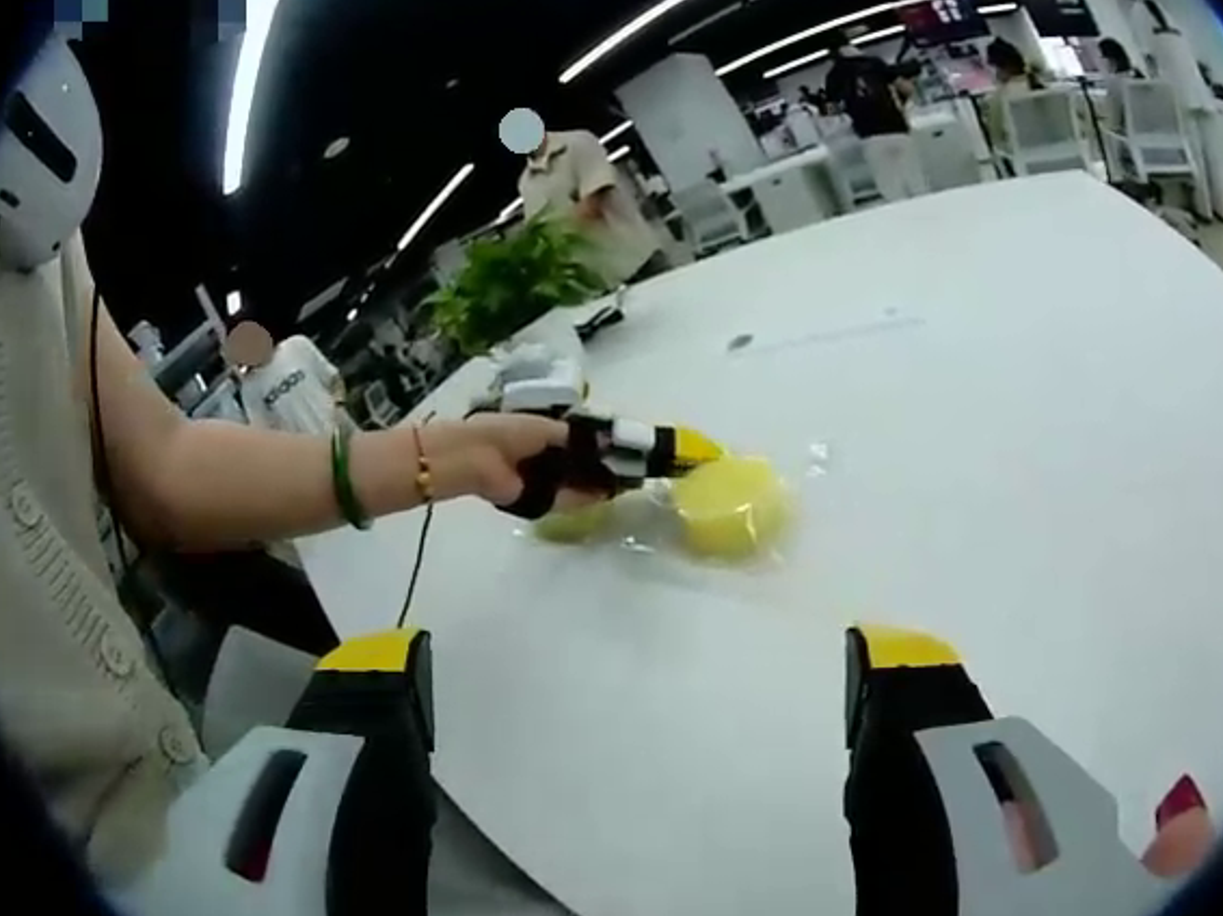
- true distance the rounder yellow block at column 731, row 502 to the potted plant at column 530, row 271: 68 cm
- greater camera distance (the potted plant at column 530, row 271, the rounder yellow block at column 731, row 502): the potted plant
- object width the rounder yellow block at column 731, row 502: 8 cm
